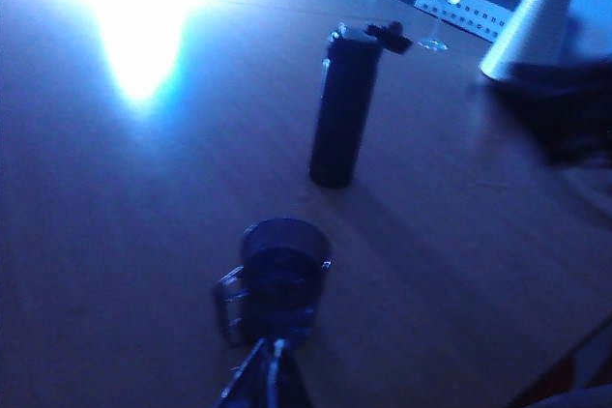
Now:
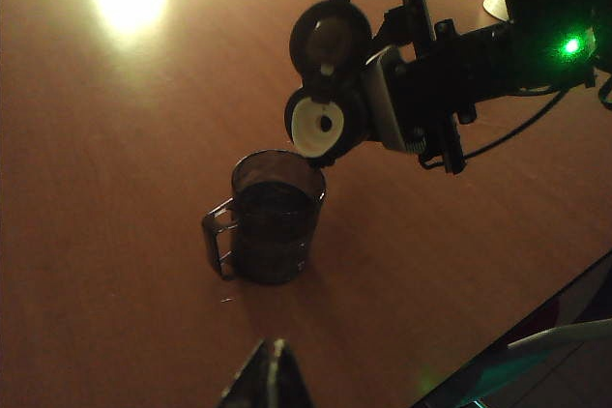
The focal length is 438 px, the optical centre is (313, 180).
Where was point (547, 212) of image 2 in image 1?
[553, 272]
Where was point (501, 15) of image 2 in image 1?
[499, 78]
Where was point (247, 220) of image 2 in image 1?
[256, 288]
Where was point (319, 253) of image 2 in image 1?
[327, 318]
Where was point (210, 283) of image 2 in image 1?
[219, 351]
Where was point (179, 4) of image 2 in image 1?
[192, 75]
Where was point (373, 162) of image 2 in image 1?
[378, 224]
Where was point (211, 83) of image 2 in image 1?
[221, 149]
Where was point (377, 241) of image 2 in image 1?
[384, 304]
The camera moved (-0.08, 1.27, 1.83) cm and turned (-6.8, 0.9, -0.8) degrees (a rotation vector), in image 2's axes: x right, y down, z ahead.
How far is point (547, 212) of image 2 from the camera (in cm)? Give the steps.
In image 1: (553, 272)
Lens distortion: small
Without the rotation = (553, 272) rotated by (6.8, -0.9, 0.8) degrees = (539, 221)
Shift in y = 221 - 212 = 9 px, too small to triangulate
Depth ≈ 53.4 cm
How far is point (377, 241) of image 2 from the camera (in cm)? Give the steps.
In image 1: (384, 304)
Lens distortion: small
Without the rotation = (384, 304) rotated by (6.8, -0.9, 0.8) degrees = (374, 250)
Shift in y = 250 - 241 = 9 px, too small to triangulate
Depth ≈ 46.1 cm
